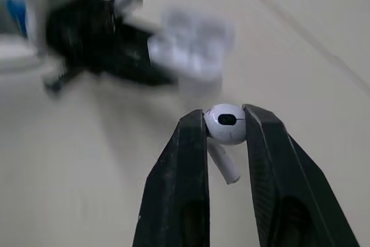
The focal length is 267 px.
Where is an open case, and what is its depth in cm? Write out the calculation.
Pixel: (192, 51)
Edges: (155, 32), (224, 56)
Span in the image = sqrt((224 - 155)^2 + (56 - 32)^2) = 73 px
Physical span: about 5.2 cm
Depth = focal length * physical span / span in the image = 267 * 5.2 / 73 = 19.0 cm
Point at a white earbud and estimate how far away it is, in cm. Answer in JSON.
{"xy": [223, 121], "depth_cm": 9.6}
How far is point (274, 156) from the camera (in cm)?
6.7
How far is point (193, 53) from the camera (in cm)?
17.6
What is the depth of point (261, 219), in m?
0.073
